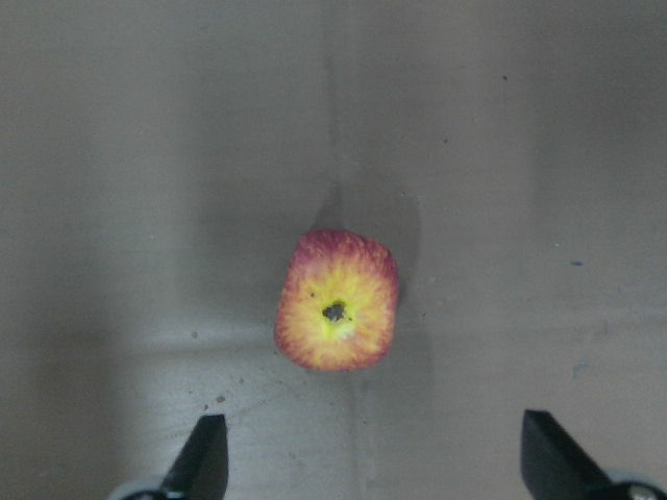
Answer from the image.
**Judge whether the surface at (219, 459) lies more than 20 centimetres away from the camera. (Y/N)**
N

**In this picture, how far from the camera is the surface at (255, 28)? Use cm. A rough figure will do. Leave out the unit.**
26

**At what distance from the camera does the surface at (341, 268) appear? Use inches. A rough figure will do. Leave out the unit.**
8

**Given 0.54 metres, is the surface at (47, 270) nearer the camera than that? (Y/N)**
Y

